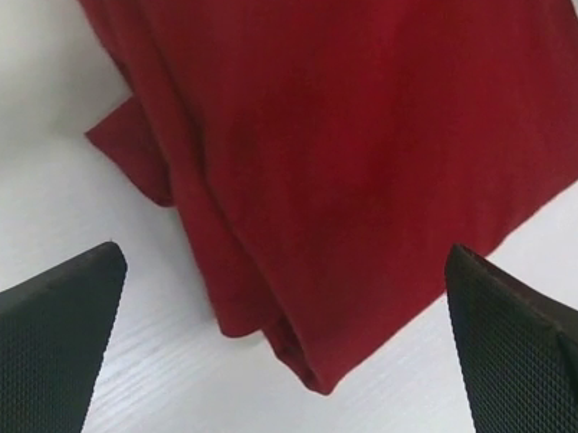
Checking: how far is point column 248, row 213 from my camera right now?
Options: 35 cm | 21 cm

21 cm

Tell me the distance from the viewpoint to point column 496, row 223.
Options: 26 cm | 52 cm

26 cm

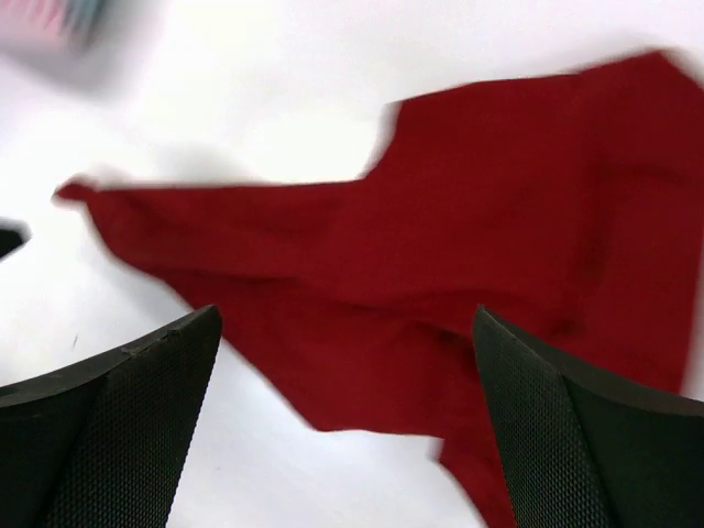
Checking: how far is point column 173, row 186 from my camera right now?
Options: 166 cm | 346 cm | 80 cm | 38 cm

38 cm

Tell me the distance from the viewpoint to point column 495, row 327.
Options: 13 cm | 25 cm

13 cm

